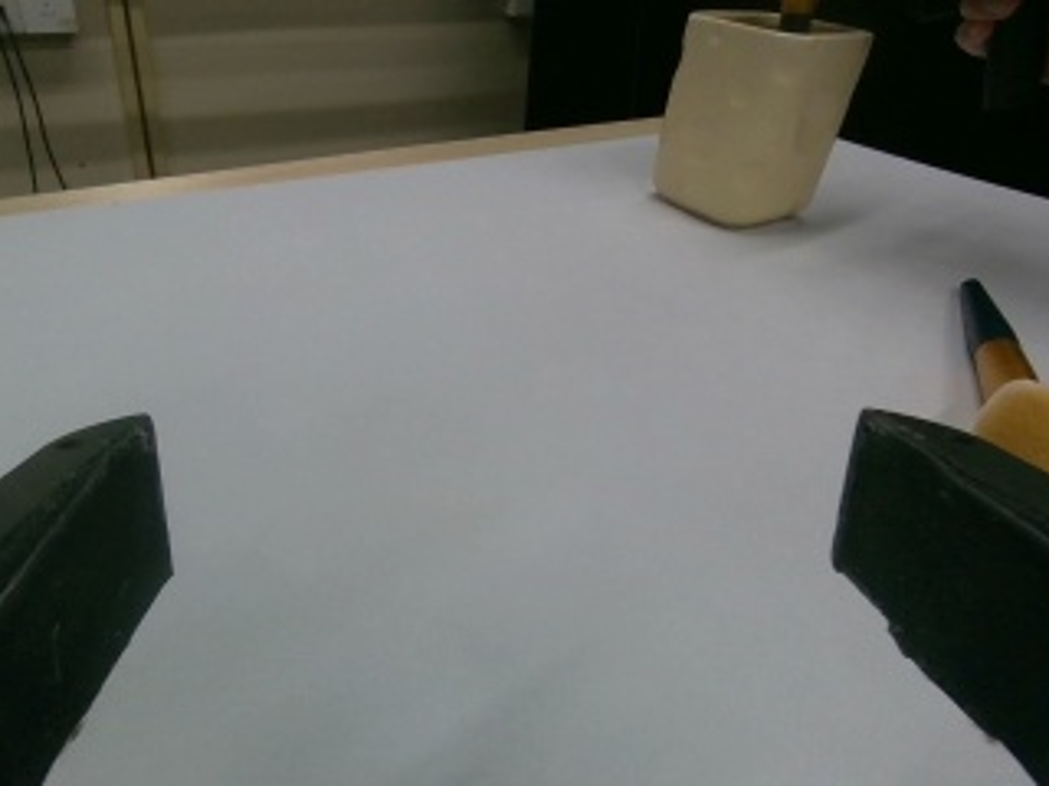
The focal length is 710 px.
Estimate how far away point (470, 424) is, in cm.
25.7
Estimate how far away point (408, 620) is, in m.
0.19
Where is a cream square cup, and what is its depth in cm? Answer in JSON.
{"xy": [765, 80], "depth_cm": 37.9}
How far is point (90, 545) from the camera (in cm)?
7.2
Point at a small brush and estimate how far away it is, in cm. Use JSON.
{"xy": [1024, 420], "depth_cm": 25.0}
